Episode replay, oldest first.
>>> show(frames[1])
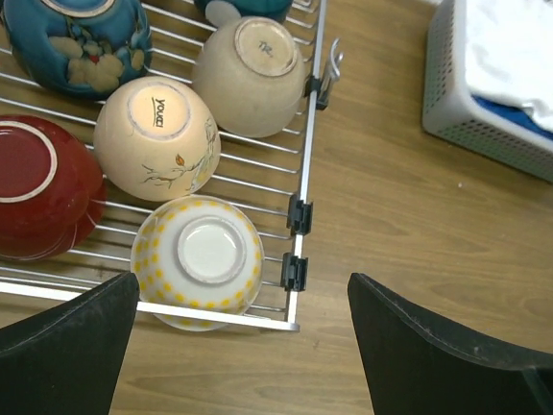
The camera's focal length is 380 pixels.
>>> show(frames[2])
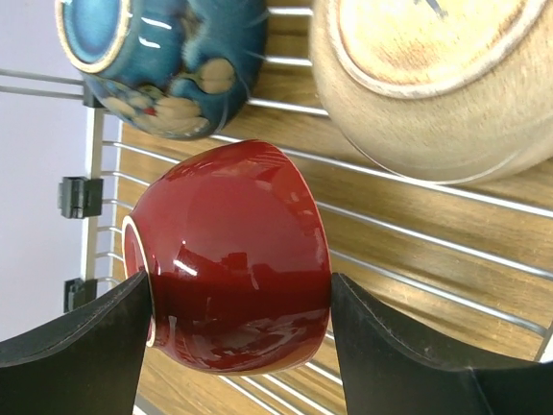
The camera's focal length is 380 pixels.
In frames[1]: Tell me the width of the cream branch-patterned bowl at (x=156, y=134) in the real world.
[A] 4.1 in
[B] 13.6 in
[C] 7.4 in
A
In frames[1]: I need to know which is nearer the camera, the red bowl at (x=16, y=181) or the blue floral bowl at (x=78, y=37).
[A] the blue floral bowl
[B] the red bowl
B
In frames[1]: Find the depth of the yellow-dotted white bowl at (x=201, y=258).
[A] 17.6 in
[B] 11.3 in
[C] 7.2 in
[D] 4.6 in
B
